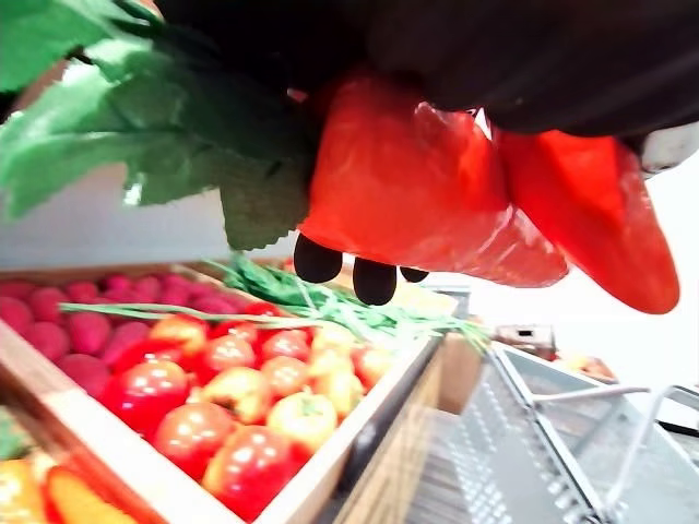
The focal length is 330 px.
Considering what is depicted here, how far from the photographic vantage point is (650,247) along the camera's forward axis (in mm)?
77

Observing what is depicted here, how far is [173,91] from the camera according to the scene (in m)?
0.057

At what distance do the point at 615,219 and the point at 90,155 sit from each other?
10.3 centimetres

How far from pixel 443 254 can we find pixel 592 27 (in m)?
0.059

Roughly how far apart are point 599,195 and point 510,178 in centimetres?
2.2

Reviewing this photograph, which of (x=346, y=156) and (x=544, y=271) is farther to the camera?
(x=544, y=271)

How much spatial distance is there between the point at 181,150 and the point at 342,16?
0.037 metres

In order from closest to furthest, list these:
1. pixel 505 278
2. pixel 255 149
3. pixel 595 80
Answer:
pixel 595 80
pixel 255 149
pixel 505 278

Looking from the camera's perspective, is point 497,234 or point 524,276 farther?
point 524,276

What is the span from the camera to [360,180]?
7.2 cm

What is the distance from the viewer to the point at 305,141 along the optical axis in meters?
0.078

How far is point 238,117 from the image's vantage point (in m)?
0.066

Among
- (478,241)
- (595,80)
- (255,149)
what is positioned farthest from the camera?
(478,241)

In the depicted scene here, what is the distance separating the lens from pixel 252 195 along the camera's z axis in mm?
74

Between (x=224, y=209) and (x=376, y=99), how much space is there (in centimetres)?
4.0

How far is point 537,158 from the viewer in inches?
3.26

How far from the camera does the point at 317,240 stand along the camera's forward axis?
90 mm

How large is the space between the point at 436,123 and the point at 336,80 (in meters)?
0.024

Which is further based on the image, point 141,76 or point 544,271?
point 544,271

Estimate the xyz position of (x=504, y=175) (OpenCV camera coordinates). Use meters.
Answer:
(0.041, -0.027, 0.093)

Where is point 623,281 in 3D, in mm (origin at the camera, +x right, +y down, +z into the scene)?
(63, 2, 80)

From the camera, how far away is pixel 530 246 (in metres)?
0.120

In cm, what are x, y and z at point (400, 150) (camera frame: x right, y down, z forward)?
(0.9, -2.6, 7.2)
